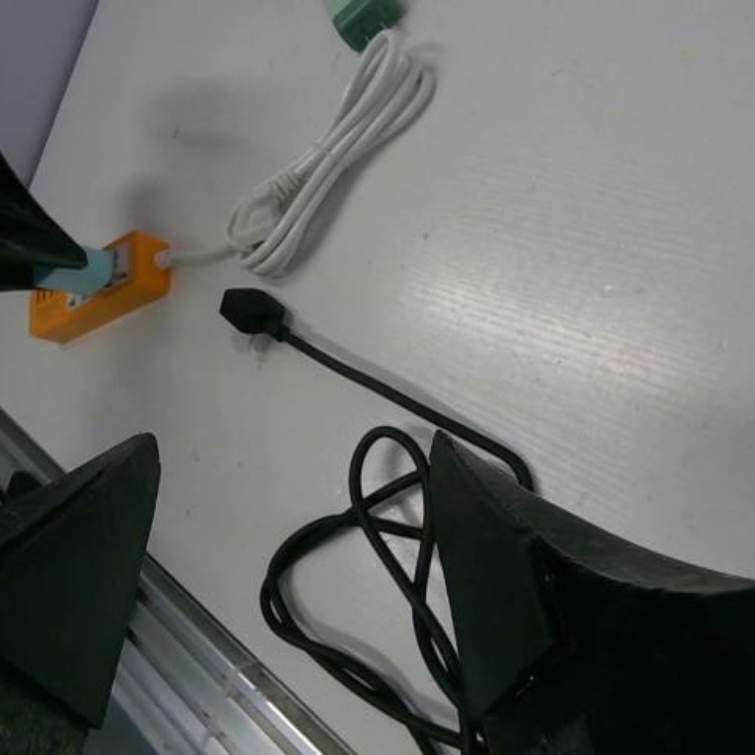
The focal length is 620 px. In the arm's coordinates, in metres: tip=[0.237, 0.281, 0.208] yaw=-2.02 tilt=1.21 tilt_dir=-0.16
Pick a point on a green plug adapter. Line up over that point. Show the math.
Green plug adapter: pixel (365, 27)
Going straight down, the gripper lands at: (548, 488)
Error right in the picture ≈ -0.084 m
Error up in the picture ≈ 0.303 m
Picture right, in the arm's axes = (cos(yaw), sin(yaw)) = (cos(-2.02), sin(-2.02)) = (-0.434, -0.901)
Picture up, in the arm's axes = (-sin(yaw), cos(yaw)) = (0.901, -0.434)
Move = error right × picture right + error up × picture up = -0.084 × (-0.434, -0.901) + 0.303 × (0.901, -0.434) = (0.309, -0.056) m
New position = tip + move = (0.237, 0.281) + (0.309, -0.056) = (0.546, 0.225) m
Length of the move = √(0.309² + (-0.056)²) = 0.314 m
Already lined up (within 0.02 m)? 0.314 ≥ 0.02, so no
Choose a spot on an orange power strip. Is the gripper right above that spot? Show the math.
Orange power strip: pixel (60, 318)
Going straight down, the gripper lands at: (548, 488)
Error right in the picture ≈ -0.389 m
Error up in the picture ≈ 0.157 m
Picture right, in the arm's axes = (cos(yaw), sin(yaw)) = (cos(-2.02), sin(-2.02)) = (-0.434, -0.901)
Picture up, in the arm's axes = (-sin(yaw), cos(yaw)) = (0.901, -0.434)
Move = error right × picture right + error up × picture up = -0.389 × (-0.434, -0.901) + 0.157 × (0.901, -0.434) = (0.310, 0.282) m
New position = tip + move = (0.237, 0.281) + (0.310, 0.282) = (0.547, 0.563) m
Length of the move = √(0.310² + 0.282²) = 0.419 m
Lined up (within 0.02 m)? 0.419 ≥ 0.02, so no
